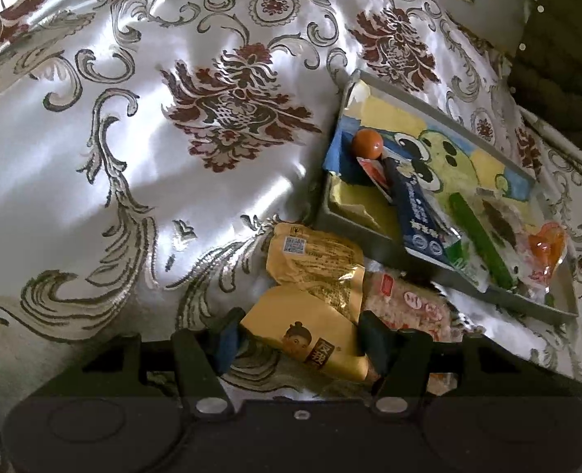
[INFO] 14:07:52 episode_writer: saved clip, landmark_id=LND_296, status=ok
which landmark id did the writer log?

LND_296

What's the distance to the orange ball near x=367, y=144 from the camera position, in m?

0.276 m

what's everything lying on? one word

Fabric

Estimate how far from the lens the grey tray near x=365, y=243 is. Answer in m.

0.212 m

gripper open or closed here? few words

Partly open, around a packet

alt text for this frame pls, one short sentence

A gripper at a golden packet beside a cartoon-printed tray of small items on shiny patterned fabric.

